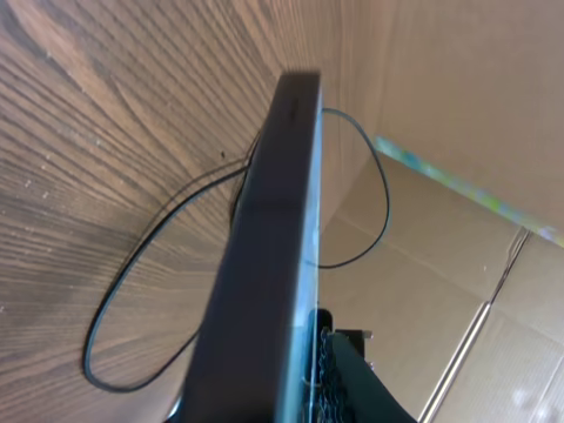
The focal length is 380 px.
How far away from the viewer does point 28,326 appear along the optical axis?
0.235 metres

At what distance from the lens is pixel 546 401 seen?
2.746 feet

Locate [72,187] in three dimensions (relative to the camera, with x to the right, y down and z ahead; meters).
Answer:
(-0.112, -0.013, 0.209)

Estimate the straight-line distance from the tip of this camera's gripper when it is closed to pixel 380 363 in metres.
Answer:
0.923

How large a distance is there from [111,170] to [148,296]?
15.8 cm

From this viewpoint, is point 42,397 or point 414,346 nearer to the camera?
point 42,397

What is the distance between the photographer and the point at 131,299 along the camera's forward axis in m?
0.322

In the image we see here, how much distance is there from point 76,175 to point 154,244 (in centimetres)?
11.4

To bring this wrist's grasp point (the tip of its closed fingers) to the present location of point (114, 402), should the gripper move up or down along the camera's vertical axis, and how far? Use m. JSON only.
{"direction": "down", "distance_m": 0.164}

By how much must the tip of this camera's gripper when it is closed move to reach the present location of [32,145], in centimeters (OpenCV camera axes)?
(-11.6, -6.4, 8.2)

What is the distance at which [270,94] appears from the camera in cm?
35.1

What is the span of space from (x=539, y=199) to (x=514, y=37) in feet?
1.524

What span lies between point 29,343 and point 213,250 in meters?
0.201

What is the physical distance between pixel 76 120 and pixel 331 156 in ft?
1.703

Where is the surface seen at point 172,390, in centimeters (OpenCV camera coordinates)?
(-15.7, 25.8, 55.3)

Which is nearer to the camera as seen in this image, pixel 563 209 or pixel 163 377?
pixel 163 377

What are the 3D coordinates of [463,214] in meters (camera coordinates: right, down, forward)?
(0.470, 0.007, 0.963)

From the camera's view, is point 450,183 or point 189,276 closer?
point 189,276

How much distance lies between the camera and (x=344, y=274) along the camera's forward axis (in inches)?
38.82

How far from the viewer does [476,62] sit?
0.573 meters

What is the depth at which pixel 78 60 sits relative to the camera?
0.174 m

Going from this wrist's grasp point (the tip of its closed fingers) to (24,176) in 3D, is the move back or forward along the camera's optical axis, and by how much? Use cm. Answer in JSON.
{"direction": "forward", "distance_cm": 8.6}

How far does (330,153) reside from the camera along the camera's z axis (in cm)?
64.8

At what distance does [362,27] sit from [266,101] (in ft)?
0.681

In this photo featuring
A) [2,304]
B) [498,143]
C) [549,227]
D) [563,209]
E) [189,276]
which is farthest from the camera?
[549,227]

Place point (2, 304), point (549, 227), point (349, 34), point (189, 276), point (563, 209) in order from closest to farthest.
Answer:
point (2, 304), point (189, 276), point (349, 34), point (563, 209), point (549, 227)

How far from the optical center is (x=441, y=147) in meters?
0.870
